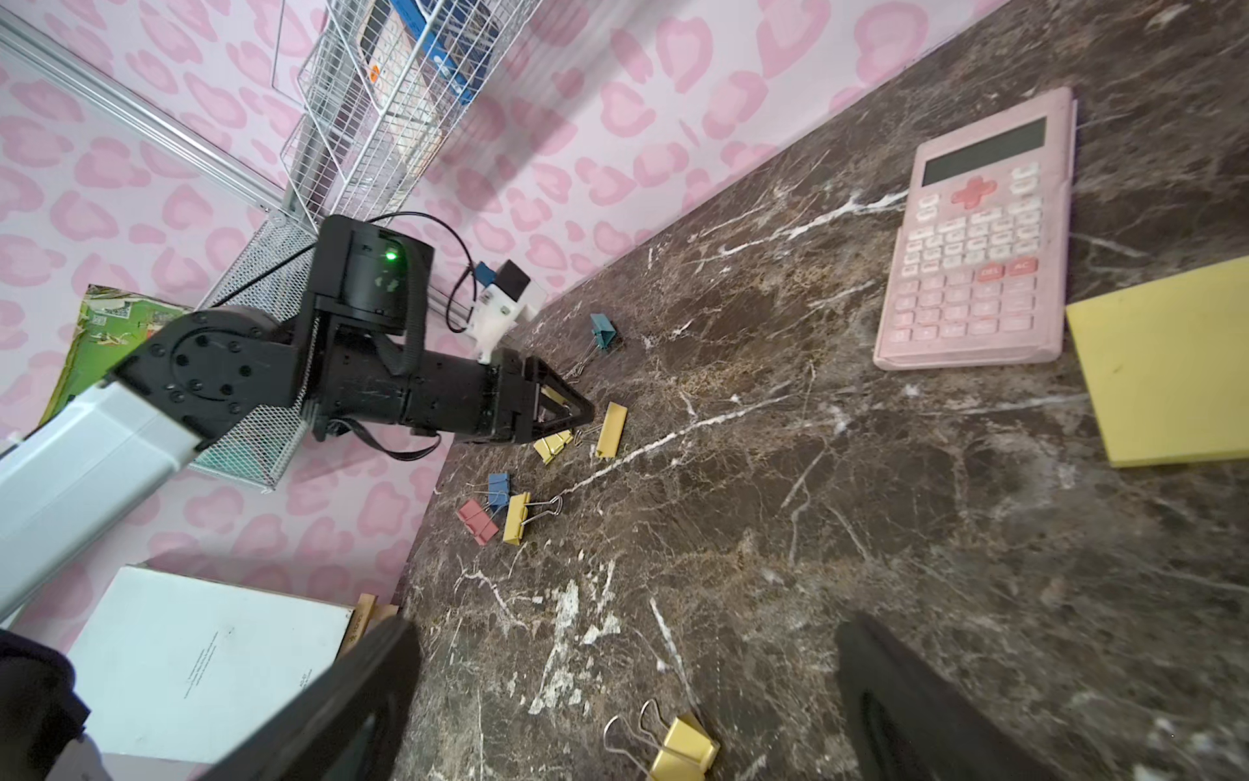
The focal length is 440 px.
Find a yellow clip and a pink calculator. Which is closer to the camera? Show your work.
Yellow clip: at (613, 424), depth ~ 45.8 cm
Pink calculator: at (978, 278), depth ~ 23.9 cm
Comparison: 23.9 < 45.8
Answer: pink calculator
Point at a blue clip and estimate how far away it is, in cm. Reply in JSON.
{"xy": [605, 332], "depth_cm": 54.0}
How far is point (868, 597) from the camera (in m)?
0.23
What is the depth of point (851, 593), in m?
0.23
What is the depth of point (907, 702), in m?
0.07
